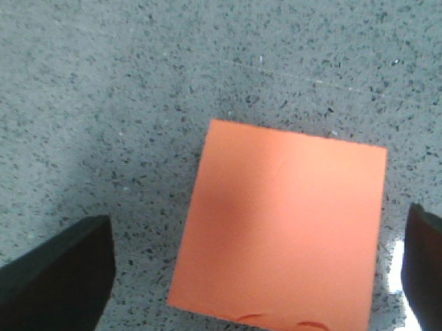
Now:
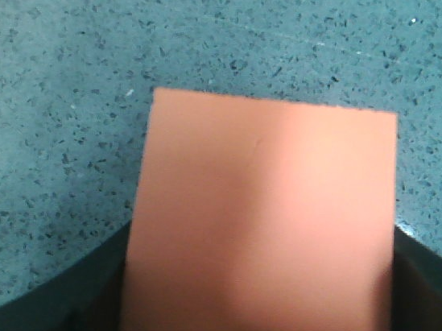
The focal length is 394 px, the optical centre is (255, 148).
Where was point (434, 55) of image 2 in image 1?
[413, 89]
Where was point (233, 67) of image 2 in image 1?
[248, 101]
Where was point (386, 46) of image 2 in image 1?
[373, 83]
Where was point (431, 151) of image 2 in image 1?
[411, 169]
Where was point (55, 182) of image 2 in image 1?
[105, 194]
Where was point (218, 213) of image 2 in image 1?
[233, 209]
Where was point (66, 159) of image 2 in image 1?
[115, 176]
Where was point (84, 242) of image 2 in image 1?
[128, 241]
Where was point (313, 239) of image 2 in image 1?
[302, 229]
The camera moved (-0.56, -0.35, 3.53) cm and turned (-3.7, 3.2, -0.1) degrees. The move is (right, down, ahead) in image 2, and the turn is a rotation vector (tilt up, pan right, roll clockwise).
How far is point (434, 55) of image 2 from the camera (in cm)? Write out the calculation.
Same point in image 1: (413, 89)
Lens distortion: small
Without the rotation = (413, 89) rotated by (3.7, -3.2, 0.1) degrees = (390, 64)
Parallax in x = 390 − 434 = -44 px
Pixels from centre = 390 − 255 = 135 px
Depth = (focal length × move right − pixels from centre × move ahead) / parallax = (394 × (-0.56) − 135 × 3.53) / (-44) = (-220.64 − 476.55) / (-44) = -697.19 / (-44) = 15.8 cm
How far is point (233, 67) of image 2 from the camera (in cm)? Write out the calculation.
Same point in image 1: (248, 101)
Lens distortion: small
Without the rotation = (248, 101) rotated by (3.7, -3.2, 0.1) degrees = (226, 75)
Parallax in y = 75 − 67 = 8 px, too small to triangulate
Estimated depth ≈ 16.1 cm
